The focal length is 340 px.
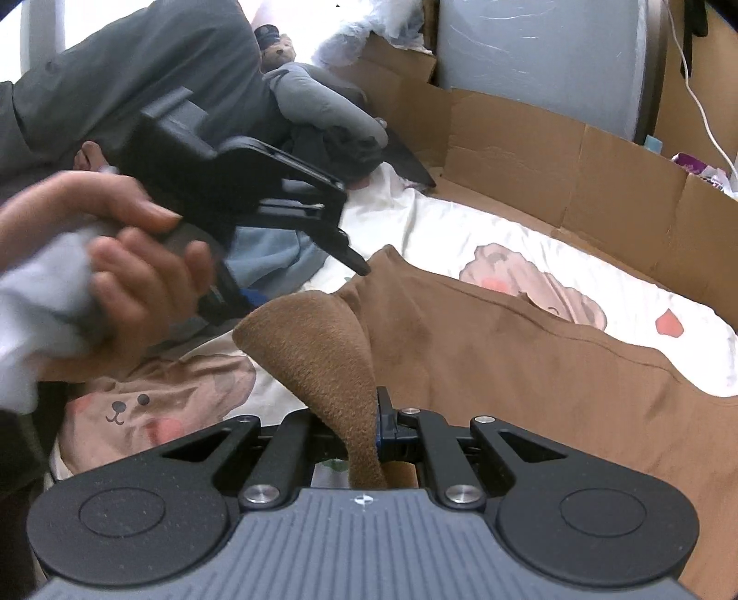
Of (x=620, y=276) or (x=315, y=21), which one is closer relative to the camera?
(x=620, y=276)

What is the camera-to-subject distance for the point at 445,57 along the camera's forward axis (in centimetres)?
59.9

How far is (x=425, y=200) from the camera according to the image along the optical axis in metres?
0.55

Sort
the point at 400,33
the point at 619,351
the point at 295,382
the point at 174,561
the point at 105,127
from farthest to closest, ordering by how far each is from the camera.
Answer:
the point at 400,33, the point at 105,127, the point at 619,351, the point at 295,382, the point at 174,561

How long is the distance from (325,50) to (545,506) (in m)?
0.91

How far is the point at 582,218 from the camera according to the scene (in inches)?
21.59

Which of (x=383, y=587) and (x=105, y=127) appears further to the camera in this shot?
(x=105, y=127)

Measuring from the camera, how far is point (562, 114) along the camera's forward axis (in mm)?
485

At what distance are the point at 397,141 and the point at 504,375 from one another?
61.2 cm

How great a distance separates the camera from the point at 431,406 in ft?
0.85

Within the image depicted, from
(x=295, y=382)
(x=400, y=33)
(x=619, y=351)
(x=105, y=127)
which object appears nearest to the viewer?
(x=295, y=382)

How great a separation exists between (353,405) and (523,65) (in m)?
0.73

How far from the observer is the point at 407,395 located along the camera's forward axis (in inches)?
10.49

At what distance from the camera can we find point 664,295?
1.312 ft

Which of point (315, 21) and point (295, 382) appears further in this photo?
point (315, 21)

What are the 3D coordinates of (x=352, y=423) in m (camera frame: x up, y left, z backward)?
(-0.030, 0.005, -0.093)

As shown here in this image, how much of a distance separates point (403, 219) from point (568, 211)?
34.9 centimetres

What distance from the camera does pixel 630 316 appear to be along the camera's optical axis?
369 mm

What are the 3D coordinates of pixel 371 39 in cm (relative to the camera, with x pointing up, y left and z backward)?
(64.6, -0.5, -61.9)

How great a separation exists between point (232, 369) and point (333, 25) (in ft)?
2.58

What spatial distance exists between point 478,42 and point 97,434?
882 millimetres

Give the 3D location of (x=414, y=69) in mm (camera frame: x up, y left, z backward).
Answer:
(552, -100, -627)

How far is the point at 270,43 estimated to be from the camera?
1.891ft
